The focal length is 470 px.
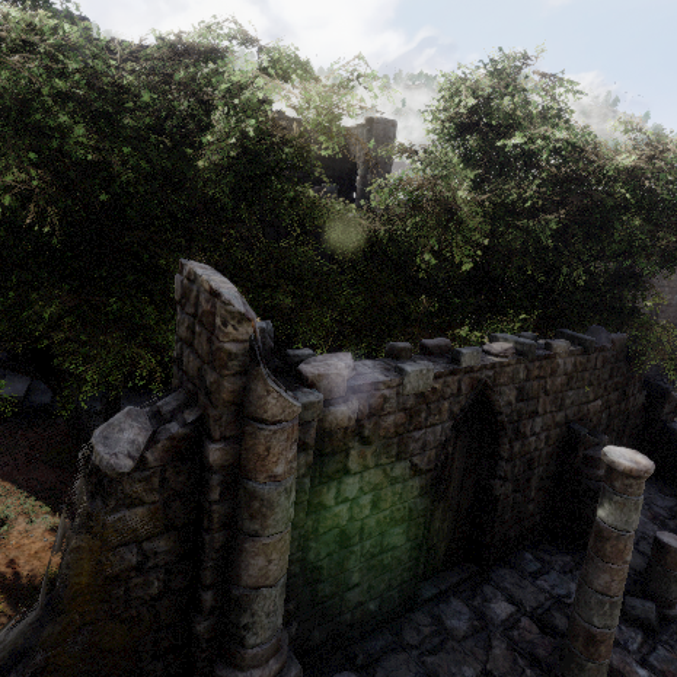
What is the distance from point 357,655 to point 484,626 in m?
2.37

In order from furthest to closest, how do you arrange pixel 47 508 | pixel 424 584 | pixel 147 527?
pixel 47 508
pixel 424 584
pixel 147 527

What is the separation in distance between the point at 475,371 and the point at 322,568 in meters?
3.84

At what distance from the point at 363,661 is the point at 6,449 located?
11567 mm

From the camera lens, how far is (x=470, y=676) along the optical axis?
7669 millimetres

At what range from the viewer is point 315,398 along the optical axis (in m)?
5.46

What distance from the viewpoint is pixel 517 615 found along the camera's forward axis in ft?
29.2

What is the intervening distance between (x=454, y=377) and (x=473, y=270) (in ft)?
23.2

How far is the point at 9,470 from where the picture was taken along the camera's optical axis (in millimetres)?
12820

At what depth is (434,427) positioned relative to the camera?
7610mm

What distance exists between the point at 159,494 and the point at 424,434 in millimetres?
4066

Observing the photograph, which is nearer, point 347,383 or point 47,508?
point 347,383

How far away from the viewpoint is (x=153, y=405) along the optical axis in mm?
5295

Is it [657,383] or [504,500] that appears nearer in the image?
[504,500]

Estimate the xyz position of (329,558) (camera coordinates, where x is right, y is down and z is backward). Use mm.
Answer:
(-111, 3128, -7004)

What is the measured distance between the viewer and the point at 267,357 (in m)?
6.10

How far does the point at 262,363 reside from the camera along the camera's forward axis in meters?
4.85

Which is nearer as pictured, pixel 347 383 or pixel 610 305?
pixel 347 383

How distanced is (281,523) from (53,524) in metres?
8.48

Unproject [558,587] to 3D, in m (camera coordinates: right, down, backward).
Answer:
(4.44, 4.96, -9.75)

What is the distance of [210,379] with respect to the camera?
4750 mm

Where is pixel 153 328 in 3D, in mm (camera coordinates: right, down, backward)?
(-3021, -192, -7726)

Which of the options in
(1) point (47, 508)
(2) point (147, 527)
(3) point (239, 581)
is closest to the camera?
(2) point (147, 527)
